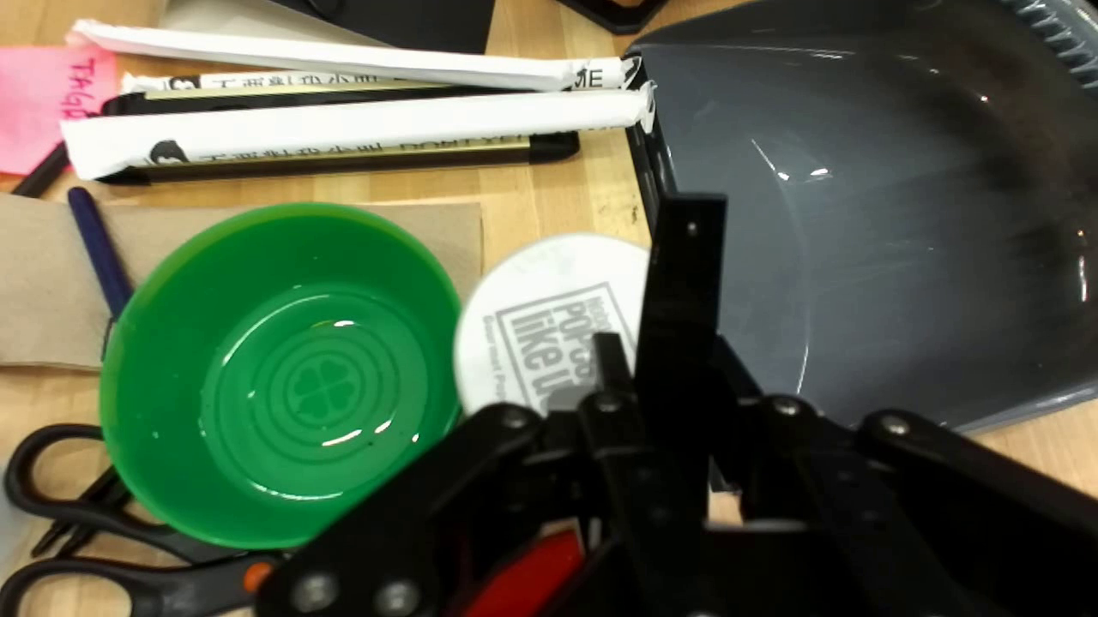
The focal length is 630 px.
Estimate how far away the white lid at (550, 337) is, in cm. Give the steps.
True span ≈ 4.9 cm
Edge pixels: (550, 392), (551, 237)
Apparent span = sqrt((551 - 550)^2 + (392 - 237)^2) = 155 px
Depth = focal length * true span / apparent span = 630 * 4.9 / 155 = 19.9 cm
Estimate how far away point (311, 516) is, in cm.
21.8
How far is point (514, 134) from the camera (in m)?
0.290
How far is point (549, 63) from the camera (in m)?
0.293
